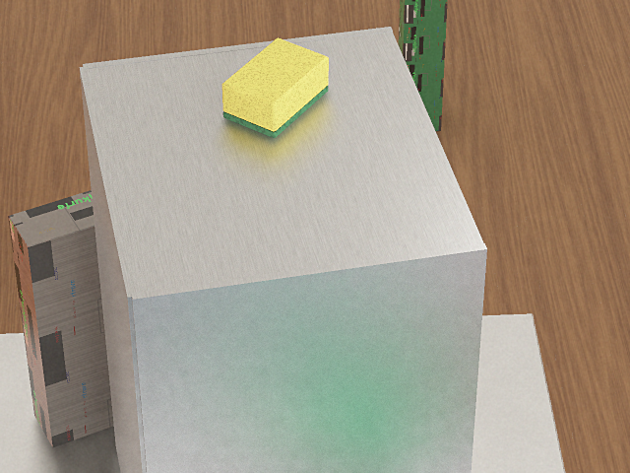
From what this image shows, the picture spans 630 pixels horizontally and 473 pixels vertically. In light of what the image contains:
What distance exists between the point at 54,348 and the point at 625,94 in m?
2.249

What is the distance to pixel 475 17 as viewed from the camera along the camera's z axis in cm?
422.9

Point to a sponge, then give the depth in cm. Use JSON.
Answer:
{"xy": [276, 88], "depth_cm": 167.5}

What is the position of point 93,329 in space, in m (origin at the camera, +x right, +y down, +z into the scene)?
(-0.228, 0.095, 2.003)

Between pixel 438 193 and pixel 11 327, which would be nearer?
pixel 438 193

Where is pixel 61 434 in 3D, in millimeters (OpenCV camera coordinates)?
(-269, 209, 2070)

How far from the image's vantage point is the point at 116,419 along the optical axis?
6.490 ft

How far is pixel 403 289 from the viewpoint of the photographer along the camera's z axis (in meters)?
1.577

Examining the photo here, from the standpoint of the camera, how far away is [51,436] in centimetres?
206.5

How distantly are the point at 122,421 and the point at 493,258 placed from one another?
183.0 centimetres

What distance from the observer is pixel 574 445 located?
3.250m

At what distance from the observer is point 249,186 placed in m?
1.631

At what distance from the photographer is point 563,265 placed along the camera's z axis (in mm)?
3601

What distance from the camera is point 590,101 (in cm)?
399.4

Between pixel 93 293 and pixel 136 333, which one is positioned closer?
pixel 136 333

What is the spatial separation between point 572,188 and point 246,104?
7.118 feet

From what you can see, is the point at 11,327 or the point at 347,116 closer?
the point at 347,116

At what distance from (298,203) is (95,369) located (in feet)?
1.651
